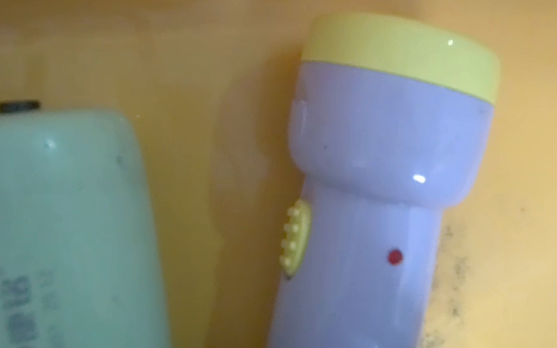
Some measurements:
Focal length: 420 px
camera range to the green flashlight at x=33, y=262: 7.2 cm
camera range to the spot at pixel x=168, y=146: 10.8 cm
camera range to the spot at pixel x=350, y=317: 8.6 cm
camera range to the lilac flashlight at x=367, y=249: 8.5 cm
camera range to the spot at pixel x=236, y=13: 10.7 cm
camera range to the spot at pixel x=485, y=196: 13.2 cm
